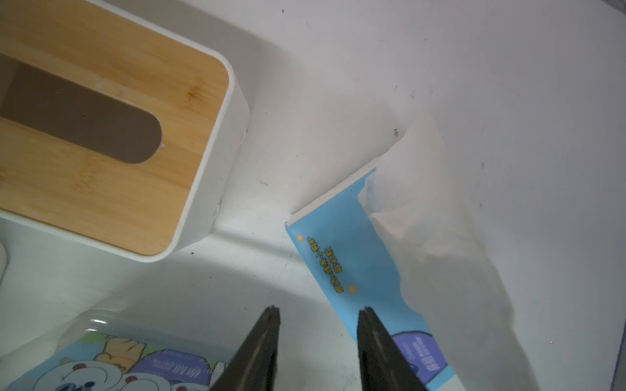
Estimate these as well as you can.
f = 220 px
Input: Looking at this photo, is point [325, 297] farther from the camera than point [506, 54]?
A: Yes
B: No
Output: B
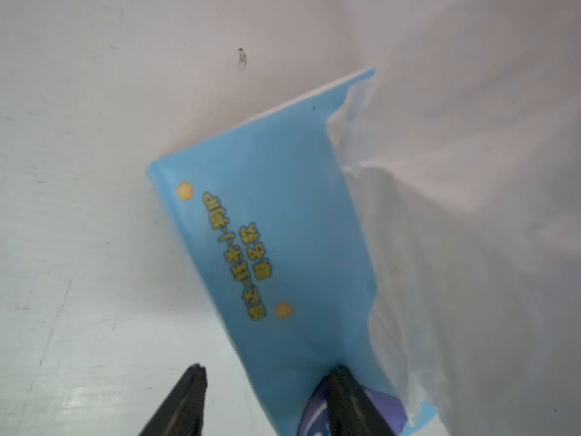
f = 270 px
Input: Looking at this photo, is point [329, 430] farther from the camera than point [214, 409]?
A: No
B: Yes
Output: A
